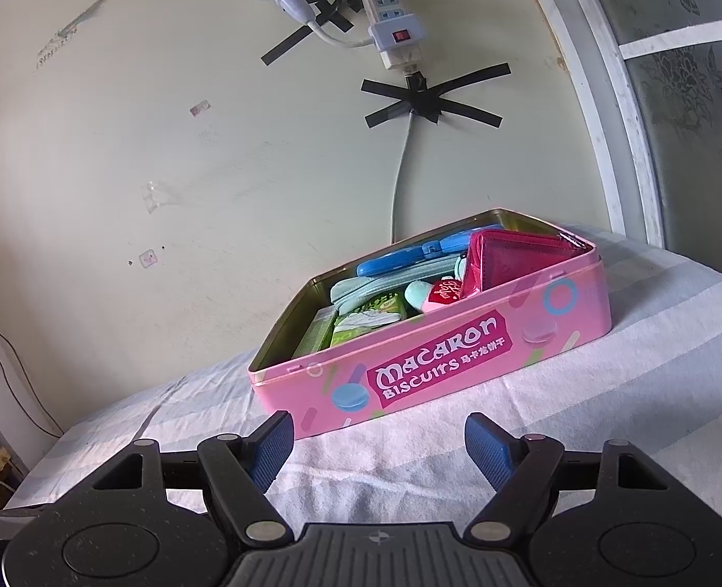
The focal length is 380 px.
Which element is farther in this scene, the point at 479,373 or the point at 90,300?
the point at 90,300

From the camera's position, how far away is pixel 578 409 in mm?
203

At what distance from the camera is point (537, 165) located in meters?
0.519

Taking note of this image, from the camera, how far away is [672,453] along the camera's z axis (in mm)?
137

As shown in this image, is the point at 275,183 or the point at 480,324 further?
the point at 275,183

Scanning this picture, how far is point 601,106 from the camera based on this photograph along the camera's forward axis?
17.39 inches

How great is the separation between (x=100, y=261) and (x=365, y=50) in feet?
1.828

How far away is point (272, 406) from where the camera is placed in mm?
294

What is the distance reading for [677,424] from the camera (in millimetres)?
149

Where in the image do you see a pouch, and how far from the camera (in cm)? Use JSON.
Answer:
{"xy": [372, 288], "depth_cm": 39.3}

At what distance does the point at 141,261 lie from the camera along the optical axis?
1.875 ft

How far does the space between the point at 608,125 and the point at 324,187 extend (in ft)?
1.451

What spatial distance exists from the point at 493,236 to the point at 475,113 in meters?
0.321

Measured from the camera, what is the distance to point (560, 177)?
1.712 ft

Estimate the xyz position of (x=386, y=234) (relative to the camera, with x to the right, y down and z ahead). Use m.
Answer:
(0.037, -0.087, 0.559)

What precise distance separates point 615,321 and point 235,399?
0.413m

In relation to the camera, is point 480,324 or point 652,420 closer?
point 652,420

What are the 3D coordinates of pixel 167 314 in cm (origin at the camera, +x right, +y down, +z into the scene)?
(-33.4, 3.0, 60.1)
